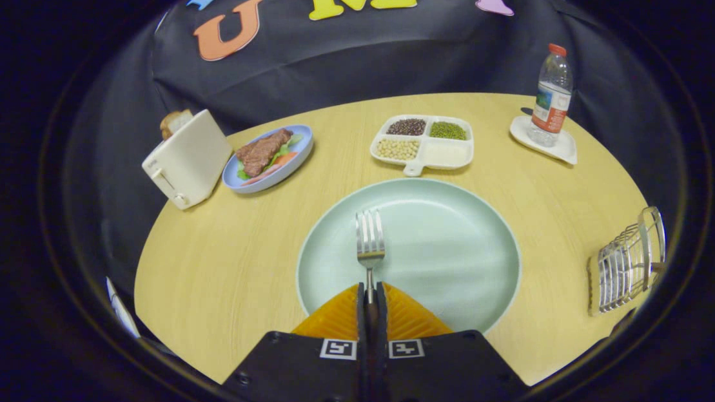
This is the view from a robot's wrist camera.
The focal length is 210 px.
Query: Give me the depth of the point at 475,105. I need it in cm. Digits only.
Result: 41.2
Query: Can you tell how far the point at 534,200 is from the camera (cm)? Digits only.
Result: 19.5
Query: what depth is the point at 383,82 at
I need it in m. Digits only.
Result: 0.585
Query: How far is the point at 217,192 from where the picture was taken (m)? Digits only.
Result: 0.379
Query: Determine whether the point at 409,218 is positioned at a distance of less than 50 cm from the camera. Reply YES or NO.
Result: YES
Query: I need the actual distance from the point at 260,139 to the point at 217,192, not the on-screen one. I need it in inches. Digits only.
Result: 6.4
